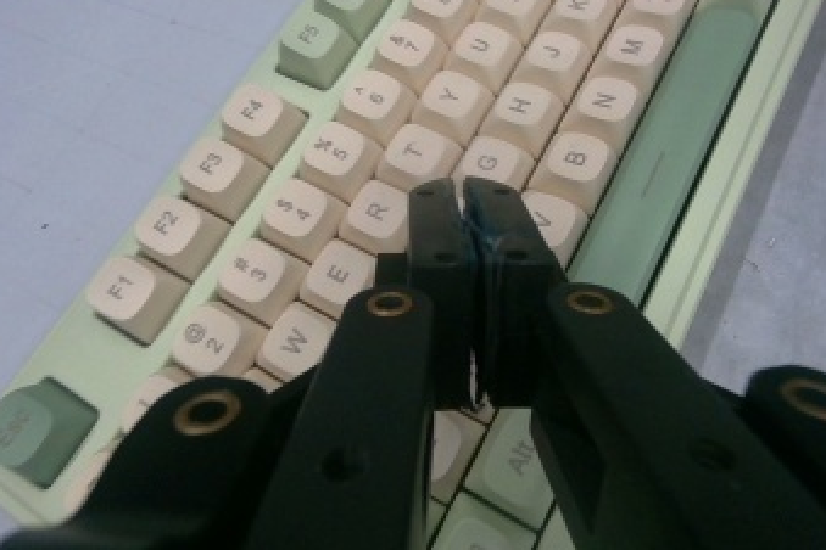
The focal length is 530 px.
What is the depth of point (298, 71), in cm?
15.4
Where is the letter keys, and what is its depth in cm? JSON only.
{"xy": [422, 149], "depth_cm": 13.7}
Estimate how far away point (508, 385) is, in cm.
8.7
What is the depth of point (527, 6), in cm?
14.9
